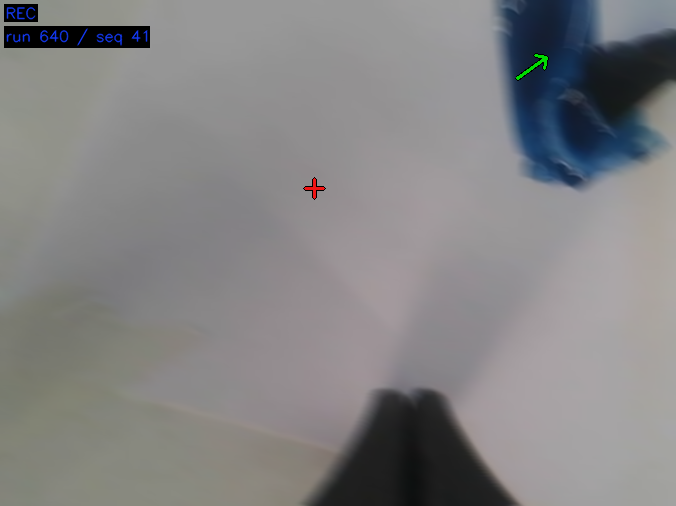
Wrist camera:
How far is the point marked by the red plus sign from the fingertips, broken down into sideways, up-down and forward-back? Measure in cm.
left 2, up 5, forward 2

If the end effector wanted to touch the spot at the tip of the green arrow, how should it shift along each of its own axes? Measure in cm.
right 3, up 7, forward 6

